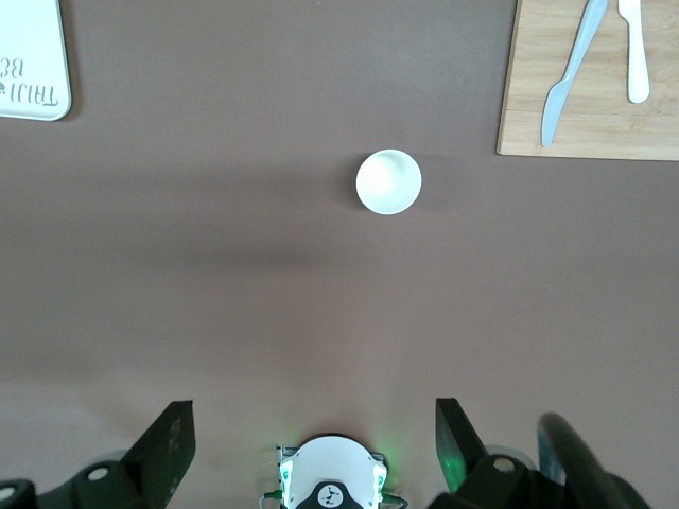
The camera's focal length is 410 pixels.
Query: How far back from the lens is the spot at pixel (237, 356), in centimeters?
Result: 66.1
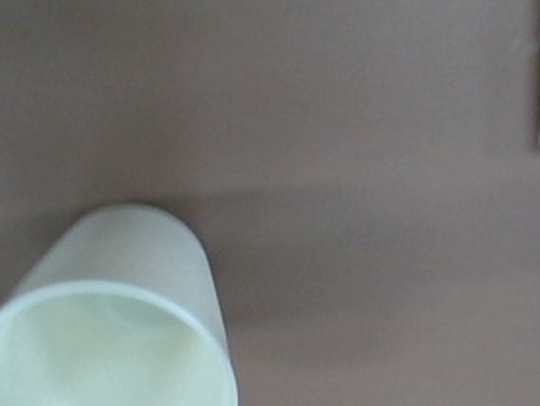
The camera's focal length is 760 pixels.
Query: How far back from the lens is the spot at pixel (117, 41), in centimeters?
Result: 24.5
